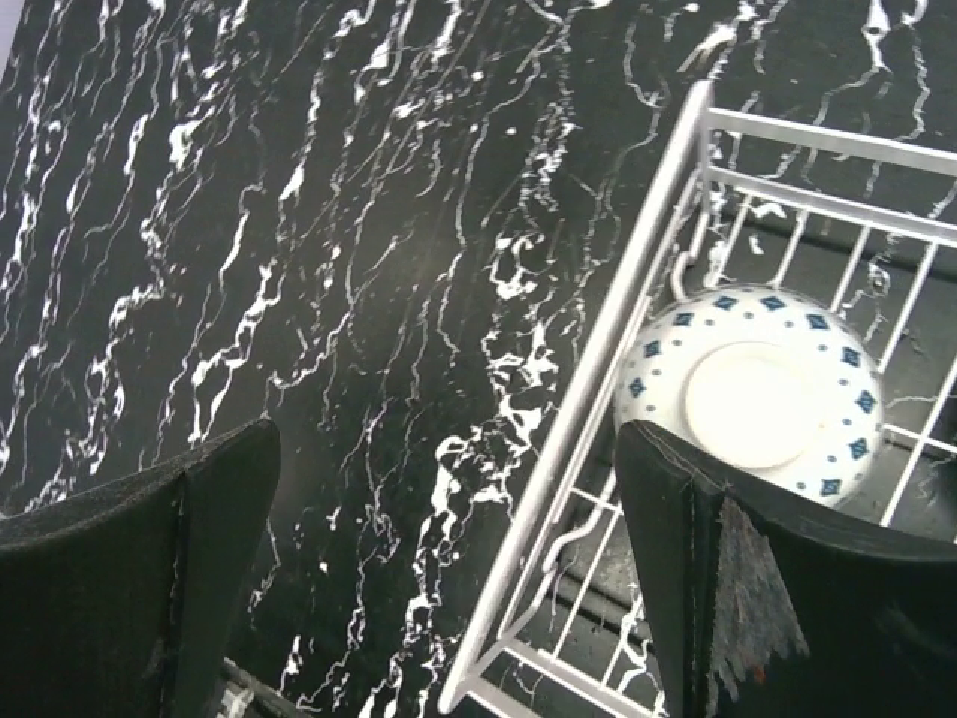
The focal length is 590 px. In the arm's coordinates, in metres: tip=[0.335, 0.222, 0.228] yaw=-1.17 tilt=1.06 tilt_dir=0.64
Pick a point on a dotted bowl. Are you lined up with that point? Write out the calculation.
Dotted bowl: at (755, 397)
Going straight down, the gripper lands at: (594, 437)
Offset right in the image ≈ 0.079 m
Offset up in the image ≈ 0.013 m
Image right, in the arm's axes = (cos(yaw), sin(yaw)) = (cos(-1.17), sin(-1.17)) = (0.390, -0.921)
Image up, in the arm's axes = (-sin(yaw), cos(yaw)) = (0.921, 0.390)
Move = offset right × image right + offset up × image up = 0.079 × (0.390, -0.921) + 0.013 × (0.921, 0.390) = (0.043, -0.068) m
Goal = tip + move = (0.335, 0.222) + (0.043, -0.068) = (0.378, 0.154) m
Distance to move = √(0.043² + (-0.068)²) = 0.080 m
Lined up (within 0.02 m)? 0.080 ≥ 0.02, so no
